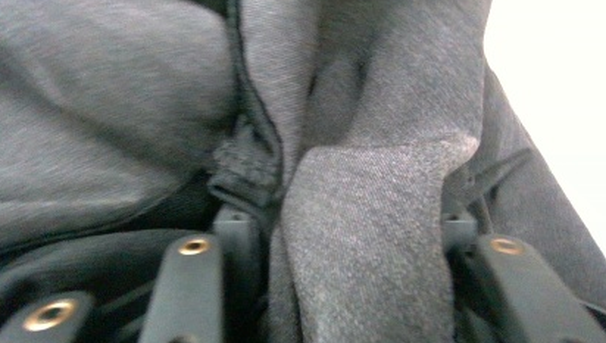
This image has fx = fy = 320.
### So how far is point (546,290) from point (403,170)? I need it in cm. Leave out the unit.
3.5

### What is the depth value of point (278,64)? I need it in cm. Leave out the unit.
8.9

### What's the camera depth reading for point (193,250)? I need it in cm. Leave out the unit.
7.1

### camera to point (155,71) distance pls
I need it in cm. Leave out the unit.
9.0

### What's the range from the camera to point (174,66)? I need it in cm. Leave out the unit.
9.0

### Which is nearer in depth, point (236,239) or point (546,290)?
point (546,290)

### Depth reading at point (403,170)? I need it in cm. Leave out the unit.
7.4

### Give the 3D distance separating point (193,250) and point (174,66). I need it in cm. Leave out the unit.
5.2

